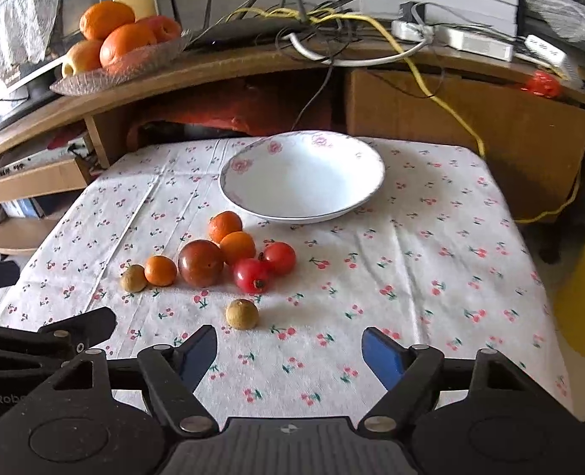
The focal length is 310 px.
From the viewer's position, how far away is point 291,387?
0.651ft

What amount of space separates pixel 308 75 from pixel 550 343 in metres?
0.588

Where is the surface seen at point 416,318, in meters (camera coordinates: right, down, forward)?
(0.097, 0.063, 0.226)

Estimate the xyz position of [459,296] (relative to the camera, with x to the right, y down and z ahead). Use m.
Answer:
(0.140, 0.048, 0.234)

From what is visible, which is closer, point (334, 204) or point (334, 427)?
point (334, 427)

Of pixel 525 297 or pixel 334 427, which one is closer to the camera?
pixel 334 427

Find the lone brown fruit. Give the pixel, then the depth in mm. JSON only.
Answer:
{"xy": [241, 313], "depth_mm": 226}

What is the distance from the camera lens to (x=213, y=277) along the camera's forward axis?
25.6cm

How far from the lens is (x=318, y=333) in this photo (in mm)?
228

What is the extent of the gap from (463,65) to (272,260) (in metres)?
0.367

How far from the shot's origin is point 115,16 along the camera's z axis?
0.337m

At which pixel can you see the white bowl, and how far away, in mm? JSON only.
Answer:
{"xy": [302, 178], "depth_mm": 372}

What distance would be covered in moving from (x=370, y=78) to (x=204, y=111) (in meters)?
0.261

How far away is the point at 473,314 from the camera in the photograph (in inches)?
8.62

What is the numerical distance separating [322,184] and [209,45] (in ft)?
1.035

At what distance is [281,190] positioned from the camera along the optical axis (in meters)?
0.359

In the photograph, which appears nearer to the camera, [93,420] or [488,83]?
[93,420]

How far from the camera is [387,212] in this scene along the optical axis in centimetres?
32.2

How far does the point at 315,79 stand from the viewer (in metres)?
0.580
